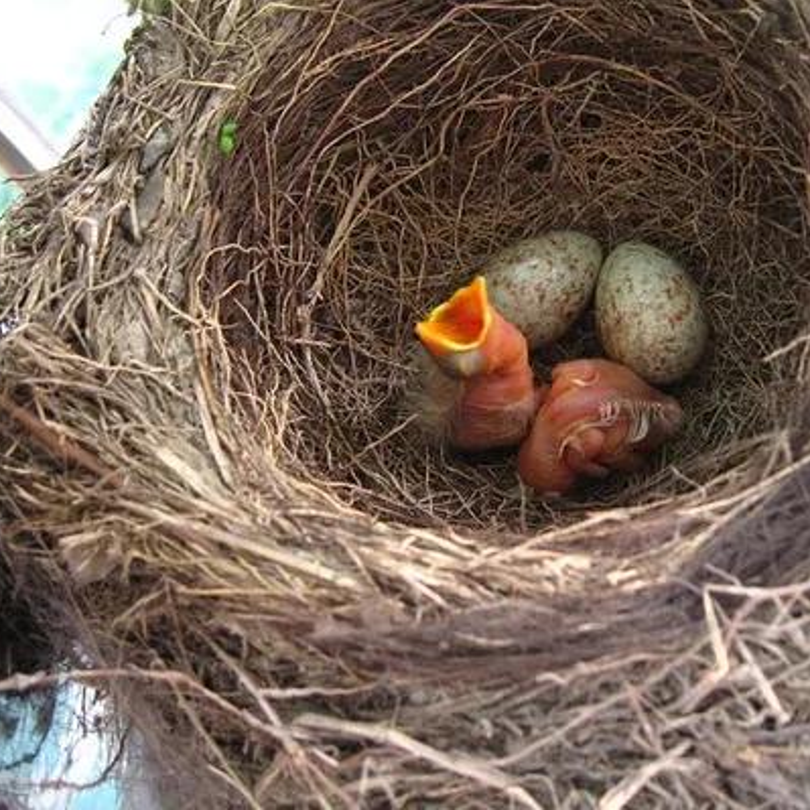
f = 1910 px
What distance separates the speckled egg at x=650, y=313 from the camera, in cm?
37.6 cm
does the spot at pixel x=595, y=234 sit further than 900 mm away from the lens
No
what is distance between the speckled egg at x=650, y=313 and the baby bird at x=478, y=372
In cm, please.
3.7 cm
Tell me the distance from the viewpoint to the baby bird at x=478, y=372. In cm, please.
36.6 cm
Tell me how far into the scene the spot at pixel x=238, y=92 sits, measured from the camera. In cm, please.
35.7 cm
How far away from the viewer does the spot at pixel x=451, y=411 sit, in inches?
15.0 in
